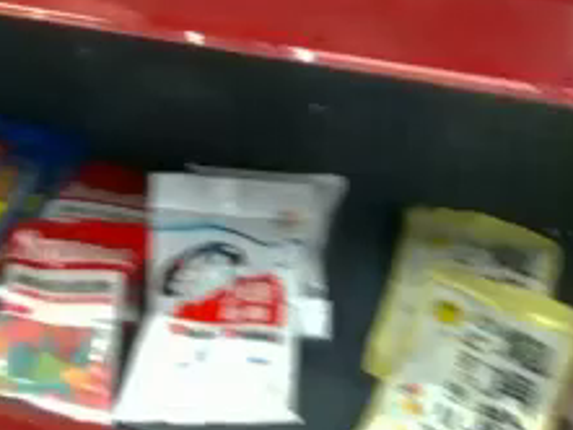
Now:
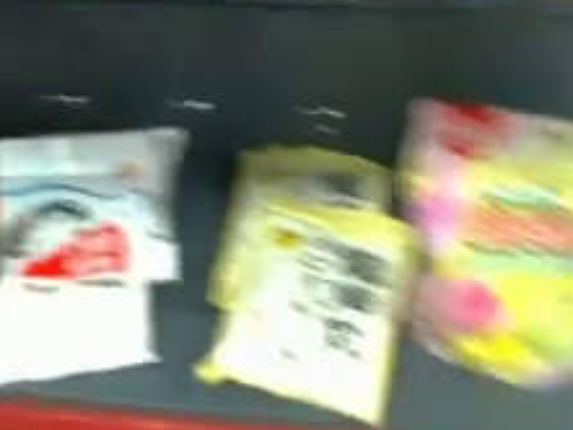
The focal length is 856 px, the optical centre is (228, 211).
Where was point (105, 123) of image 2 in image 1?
[270, 164]
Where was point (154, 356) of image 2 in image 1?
[296, 416]
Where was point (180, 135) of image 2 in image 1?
[340, 184]
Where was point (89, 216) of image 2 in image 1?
[244, 261]
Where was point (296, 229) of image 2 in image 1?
[458, 302]
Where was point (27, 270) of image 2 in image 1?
[178, 311]
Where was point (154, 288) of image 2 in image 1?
[302, 344]
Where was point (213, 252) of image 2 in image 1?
[372, 317]
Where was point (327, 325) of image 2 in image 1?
[484, 412]
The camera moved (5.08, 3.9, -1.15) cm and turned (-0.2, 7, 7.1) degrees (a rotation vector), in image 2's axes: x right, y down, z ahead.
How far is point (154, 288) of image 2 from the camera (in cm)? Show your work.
Match in image 1: (302, 344)
Lens distortion: small
With the camera's turn undone = (302, 344) rotated by (0.2, -7, -7.1) degrees = (213, 337)
Disparity in x = 213 - 154 = 59 px
Pixels from centre = 213 - 228 = -15 px
Depth = (focal length * move right - pixels from centre * move ahead) / disparity = (856 * 5.08 - (-15) * (-1.15)) / 59 = (4348.48 - 17.25) / 59 = 4331.23 / 59 = 73.4 cm
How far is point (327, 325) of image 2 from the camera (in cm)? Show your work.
Match in image 1: (484, 412)
Lens distortion: small
With the camera's turn undone = (484, 412) rotated by (0.2, -7, -7.1) degrees = (395, 377)
Disparity in x = 395 - 327 = 68 px
Pixels from centre = 395 - 228 = 167 px
Depth = (focal length * move right - pixels from centre * move ahead) / disparity = (856 * 5.08 - 167 * (-1.15)) / 68 = (4348.48 - (-192.05)) / 68 = 4540.53 / 68 = 66.8 cm
